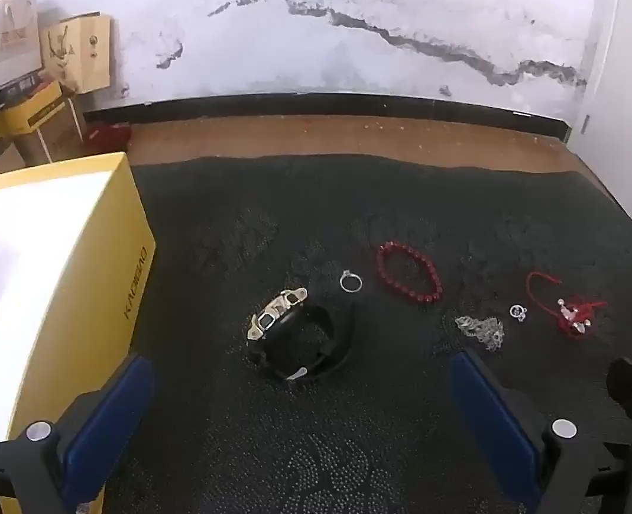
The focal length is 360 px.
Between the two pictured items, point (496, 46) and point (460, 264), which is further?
point (496, 46)

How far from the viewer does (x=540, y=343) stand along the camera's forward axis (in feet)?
0.88

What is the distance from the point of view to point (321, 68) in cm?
138.7

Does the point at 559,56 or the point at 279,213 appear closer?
the point at 279,213

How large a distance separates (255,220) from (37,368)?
0.26 metres

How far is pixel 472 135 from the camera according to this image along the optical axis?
4.876 feet

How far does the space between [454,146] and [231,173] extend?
1.24m

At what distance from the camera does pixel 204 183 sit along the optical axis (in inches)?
16.06

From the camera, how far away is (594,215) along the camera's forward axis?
401 millimetres

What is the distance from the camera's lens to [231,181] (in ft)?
1.35

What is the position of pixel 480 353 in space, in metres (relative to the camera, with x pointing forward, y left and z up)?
(0.262, -0.132, -0.077)

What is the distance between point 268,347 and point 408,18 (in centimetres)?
149.0

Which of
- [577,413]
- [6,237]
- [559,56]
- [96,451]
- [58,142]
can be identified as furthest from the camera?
[559,56]

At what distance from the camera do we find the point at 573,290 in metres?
0.31

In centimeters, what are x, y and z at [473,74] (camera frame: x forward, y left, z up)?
(138.5, -72.9, 82.1)

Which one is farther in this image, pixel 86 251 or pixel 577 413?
pixel 577 413

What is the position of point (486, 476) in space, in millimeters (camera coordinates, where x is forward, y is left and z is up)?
(194, -118, -149)

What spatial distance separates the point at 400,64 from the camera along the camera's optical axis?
4.505 ft

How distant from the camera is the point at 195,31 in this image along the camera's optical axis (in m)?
1.22

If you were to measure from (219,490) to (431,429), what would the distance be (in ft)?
0.48

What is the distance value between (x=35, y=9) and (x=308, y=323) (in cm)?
159.6

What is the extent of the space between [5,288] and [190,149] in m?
1.15

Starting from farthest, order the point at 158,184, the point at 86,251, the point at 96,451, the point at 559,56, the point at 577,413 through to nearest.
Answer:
the point at 559,56
the point at 158,184
the point at 577,413
the point at 86,251
the point at 96,451
